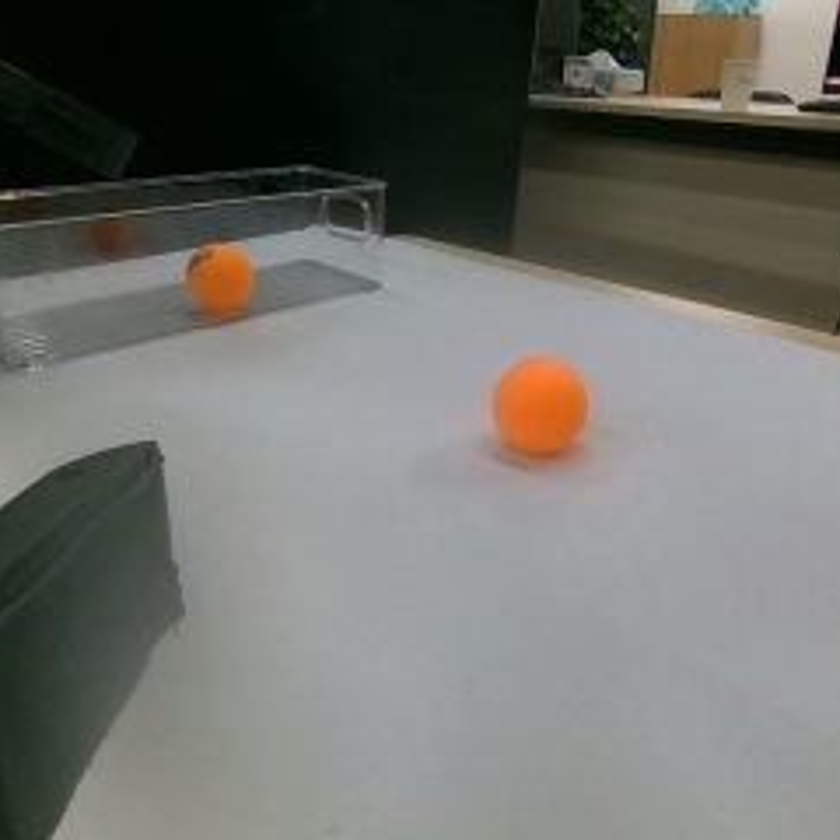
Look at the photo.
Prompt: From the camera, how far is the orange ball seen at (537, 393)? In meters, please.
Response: 0.304

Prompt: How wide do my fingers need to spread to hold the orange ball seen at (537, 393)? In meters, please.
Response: 0.037

